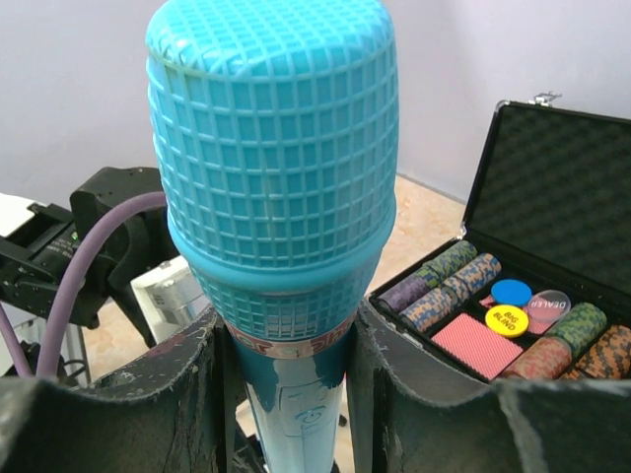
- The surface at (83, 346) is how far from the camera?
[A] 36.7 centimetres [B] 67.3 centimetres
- B
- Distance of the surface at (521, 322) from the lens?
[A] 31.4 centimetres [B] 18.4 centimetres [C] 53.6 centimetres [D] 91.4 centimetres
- C
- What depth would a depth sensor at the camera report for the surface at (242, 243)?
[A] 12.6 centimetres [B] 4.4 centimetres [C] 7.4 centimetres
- C
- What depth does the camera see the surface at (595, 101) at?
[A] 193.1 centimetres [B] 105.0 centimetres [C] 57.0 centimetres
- C
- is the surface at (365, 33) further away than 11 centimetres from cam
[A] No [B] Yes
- A
